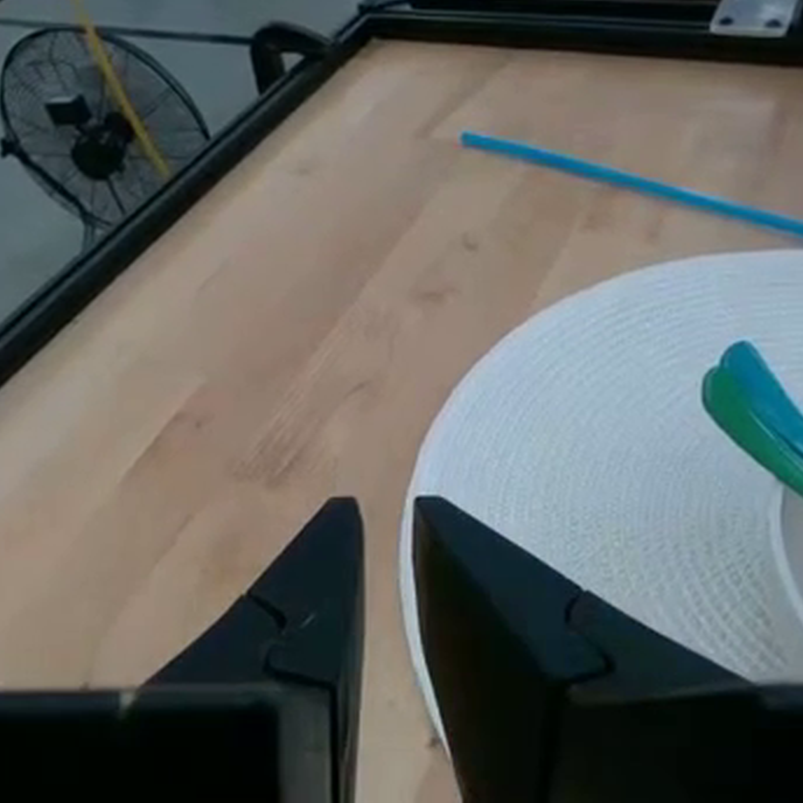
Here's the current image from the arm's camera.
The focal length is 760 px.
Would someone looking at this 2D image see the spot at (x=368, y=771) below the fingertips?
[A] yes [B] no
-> A
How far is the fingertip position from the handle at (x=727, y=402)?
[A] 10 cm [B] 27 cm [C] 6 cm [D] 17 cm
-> D
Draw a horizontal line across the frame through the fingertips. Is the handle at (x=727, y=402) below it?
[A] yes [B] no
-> B
